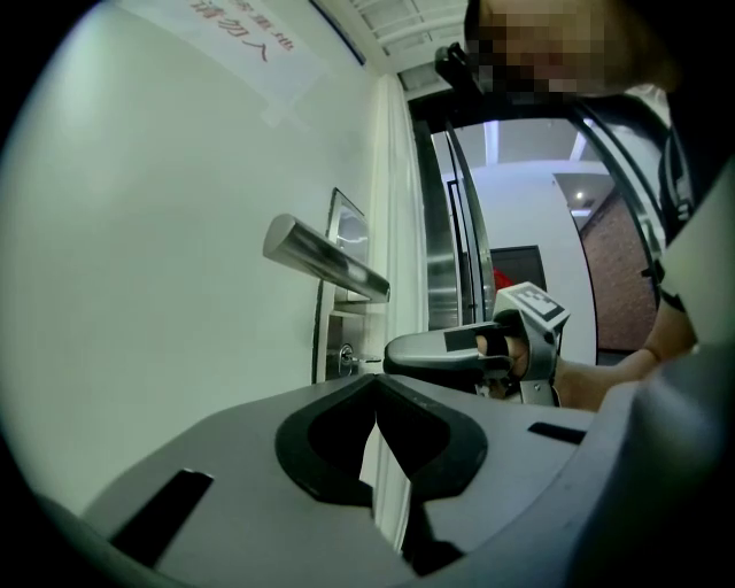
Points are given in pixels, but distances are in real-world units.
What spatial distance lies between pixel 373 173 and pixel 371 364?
32.0 centimetres

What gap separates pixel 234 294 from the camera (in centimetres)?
10.1

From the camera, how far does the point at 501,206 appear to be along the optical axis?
227.5 cm

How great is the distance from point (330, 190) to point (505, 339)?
0.24 meters

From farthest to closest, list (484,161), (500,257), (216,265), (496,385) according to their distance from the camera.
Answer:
(484,161) → (500,257) → (496,385) → (216,265)

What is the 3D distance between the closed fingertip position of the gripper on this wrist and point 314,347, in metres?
0.08

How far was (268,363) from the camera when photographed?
0.386ft

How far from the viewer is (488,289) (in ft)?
1.53

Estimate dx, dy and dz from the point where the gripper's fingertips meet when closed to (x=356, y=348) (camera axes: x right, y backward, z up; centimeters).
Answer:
(-2.3, -8.8, -1.3)

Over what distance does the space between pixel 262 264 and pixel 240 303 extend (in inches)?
1.33

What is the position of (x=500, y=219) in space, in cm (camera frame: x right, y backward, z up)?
(207.9, -224.9, 115.7)

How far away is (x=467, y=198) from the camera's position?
1.744 feet

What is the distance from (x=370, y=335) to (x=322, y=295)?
0.09 metres

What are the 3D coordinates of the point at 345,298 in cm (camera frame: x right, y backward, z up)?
(-2.5, -18.1, -0.6)

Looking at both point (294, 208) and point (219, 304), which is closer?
point (219, 304)

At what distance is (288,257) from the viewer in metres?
0.07

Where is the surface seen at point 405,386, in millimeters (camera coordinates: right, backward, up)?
(20, -88, -52)

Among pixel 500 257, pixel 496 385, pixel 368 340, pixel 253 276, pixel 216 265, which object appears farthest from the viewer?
pixel 500 257

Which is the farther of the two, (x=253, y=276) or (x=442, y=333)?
(x=442, y=333)

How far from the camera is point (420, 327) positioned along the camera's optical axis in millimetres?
289

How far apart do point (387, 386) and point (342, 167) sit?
0.26 m

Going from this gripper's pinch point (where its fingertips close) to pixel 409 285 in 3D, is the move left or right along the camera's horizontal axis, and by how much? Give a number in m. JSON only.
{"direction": "right", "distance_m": 0.058}

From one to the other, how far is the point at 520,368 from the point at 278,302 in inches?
8.29

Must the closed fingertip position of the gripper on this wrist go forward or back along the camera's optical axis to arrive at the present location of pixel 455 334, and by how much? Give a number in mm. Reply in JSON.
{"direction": "forward", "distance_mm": 26}

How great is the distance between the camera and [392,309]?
240 millimetres

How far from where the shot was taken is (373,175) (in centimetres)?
28.2

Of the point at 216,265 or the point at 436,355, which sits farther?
the point at 436,355
